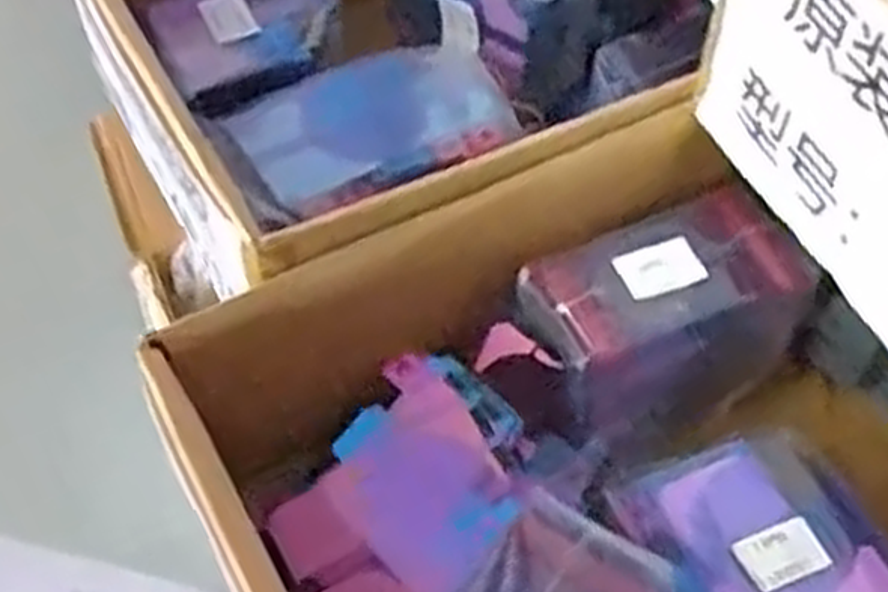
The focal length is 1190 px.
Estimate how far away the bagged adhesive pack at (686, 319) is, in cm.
45.7
